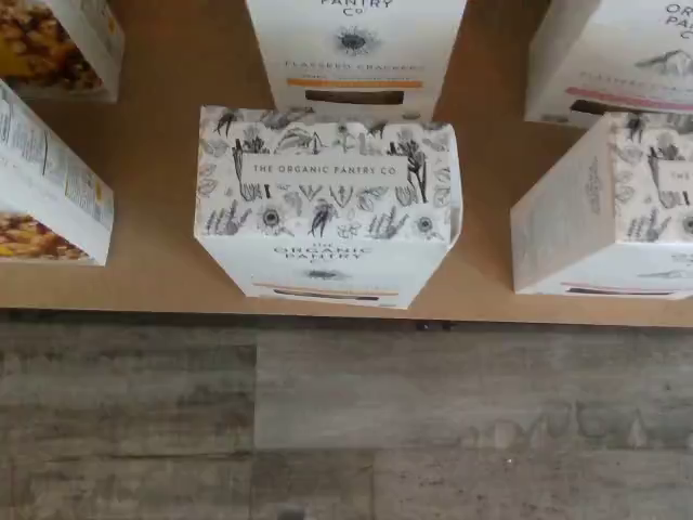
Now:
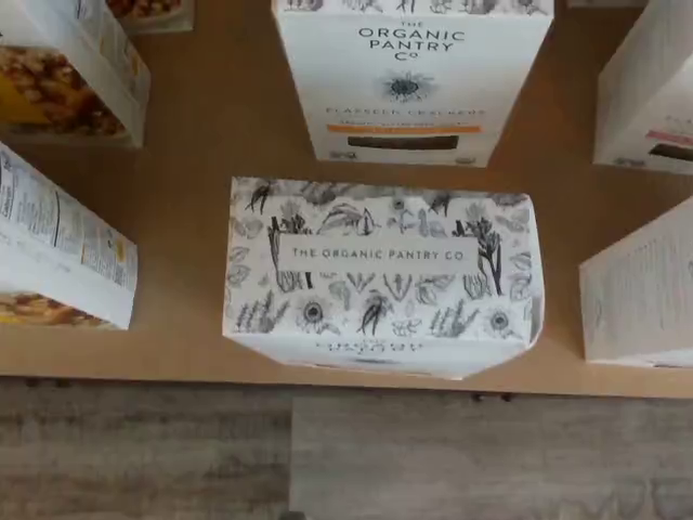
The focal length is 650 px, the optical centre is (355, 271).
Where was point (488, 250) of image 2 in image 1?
[416, 166]
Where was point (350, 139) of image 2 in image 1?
[307, 92]
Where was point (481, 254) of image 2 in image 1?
[410, 169]
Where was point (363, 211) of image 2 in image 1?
[312, 134]
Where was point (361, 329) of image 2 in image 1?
[311, 232]
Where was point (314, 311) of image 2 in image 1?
[272, 216]
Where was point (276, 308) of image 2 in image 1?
[240, 214]
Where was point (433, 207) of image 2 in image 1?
[371, 131]
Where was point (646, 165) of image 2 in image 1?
[569, 121]
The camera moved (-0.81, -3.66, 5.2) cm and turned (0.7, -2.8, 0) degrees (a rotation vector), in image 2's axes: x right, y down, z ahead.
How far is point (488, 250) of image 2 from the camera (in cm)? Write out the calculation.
Same point in image 1: (416, 166)
Lens distortion: small
Corrected for the turn = (416, 166) rotated by (-0.7, 2.8, 0) degrees = (448, 174)
Shift in y = 174 - 250 = -76 px
Pixels from centre = 174 - 271 = -97 px
Depth = (focal length × move down - pixels from centre × move ahead) / shift = (650 × (-3.66) - (-97) × 5.2) / (-76) = (-2379 - (-504.4)) / (-76) = -1874.6 / (-76) = 24.7 cm
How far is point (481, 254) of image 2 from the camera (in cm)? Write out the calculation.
Same point in image 1: (410, 169)
Lens distortion: small
Corrected for the turn = (410, 169) rotated by (-0.7, 2.8, 0) degrees = (442, 177)
Shift in y = 177 - 254 = -77 px
Pixels from centre = 177 - 271 = -94 px
Depth = (focal length × move down - pixels from centre × move ahead) / shift = (650 × (-3.66) - (-94) × 5.2) / (-77) = (-2379 - (-488.8)) / (-77) = -1890.2 / (-77) = 24.5 cm
